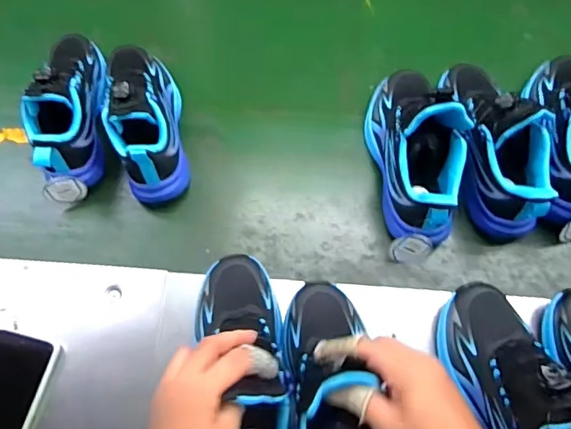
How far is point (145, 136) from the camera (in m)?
0.575
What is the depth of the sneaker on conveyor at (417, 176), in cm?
56.5
